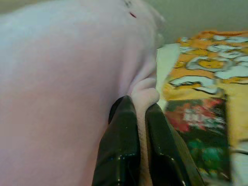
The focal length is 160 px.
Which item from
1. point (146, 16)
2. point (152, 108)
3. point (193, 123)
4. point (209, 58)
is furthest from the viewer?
point (209, 58)

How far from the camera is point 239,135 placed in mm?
320

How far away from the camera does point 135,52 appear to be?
11.8 cm

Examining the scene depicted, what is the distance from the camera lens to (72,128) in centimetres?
8.1

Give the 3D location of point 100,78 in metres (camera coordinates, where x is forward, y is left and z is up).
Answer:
(0.096, 0.015, 0.008)

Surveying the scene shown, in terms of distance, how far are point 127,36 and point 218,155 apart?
30.1 centimetres

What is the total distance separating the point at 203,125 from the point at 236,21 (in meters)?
0.818

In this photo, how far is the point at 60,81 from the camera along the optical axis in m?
0.085

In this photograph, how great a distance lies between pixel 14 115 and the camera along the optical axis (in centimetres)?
7.8

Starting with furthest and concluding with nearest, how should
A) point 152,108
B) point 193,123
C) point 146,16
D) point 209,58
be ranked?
1. point 209,58
2. point 193,123
3. point 146,16
4. point 152,108

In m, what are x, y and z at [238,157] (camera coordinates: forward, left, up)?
(0.281, -0.203, -0.115)

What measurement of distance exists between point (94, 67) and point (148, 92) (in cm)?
3.6

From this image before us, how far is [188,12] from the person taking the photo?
0.893 metres

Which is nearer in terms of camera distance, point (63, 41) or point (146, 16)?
point (63, 41)

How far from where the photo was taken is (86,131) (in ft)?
0.272

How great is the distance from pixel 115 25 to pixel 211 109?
39.8cm

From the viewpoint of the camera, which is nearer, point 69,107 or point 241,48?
point 69,107

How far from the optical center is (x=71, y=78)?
0.287 feet

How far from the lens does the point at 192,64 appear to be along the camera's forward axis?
739 mm

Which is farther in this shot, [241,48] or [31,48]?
[241,48]

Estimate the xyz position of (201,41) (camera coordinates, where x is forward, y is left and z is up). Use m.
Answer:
(0.890, -0.440, 0.288)

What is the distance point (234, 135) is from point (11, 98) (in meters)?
0.387
